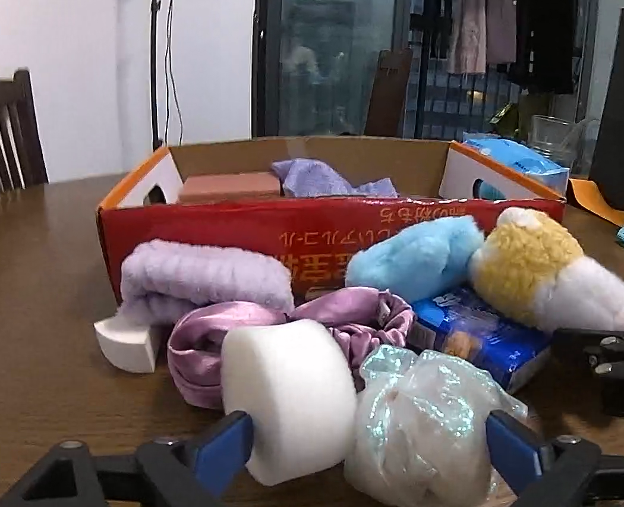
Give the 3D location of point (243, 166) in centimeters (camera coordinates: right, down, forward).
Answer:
(-7.4, -9.4, 46.9)

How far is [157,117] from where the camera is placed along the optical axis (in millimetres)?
1720

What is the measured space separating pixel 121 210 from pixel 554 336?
0.824 ft

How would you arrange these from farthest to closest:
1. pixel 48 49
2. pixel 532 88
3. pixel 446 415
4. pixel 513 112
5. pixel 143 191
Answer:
pixel 513 112, pixel 532 88, pixel 48 49, pixel 143 191, pixel 446 415

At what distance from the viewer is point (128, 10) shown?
1.552m

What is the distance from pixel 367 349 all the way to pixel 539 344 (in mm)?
95

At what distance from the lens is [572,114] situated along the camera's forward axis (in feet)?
8.992

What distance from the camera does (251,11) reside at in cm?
163.9

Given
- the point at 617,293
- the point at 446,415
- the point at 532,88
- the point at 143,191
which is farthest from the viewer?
the point at 532,88

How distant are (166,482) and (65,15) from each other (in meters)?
1.555

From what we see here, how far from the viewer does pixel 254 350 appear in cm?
14.3

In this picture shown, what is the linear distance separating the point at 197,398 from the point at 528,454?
0.469 feet

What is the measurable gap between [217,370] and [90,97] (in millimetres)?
1614

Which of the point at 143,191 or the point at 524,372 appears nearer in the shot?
the point at 524,372

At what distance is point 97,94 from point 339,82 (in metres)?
1.068

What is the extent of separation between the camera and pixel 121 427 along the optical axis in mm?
188

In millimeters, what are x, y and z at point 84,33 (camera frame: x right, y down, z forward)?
(-829, -802, 1305)

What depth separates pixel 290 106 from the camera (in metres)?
1.975

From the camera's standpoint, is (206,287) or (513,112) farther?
(513,112)

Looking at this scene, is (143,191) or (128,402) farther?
(143,191)

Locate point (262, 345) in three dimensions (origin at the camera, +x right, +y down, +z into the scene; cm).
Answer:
(-1.6, 2.9, 14.3)

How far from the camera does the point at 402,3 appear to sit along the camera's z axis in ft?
5.749

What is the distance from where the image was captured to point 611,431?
0.171 meters
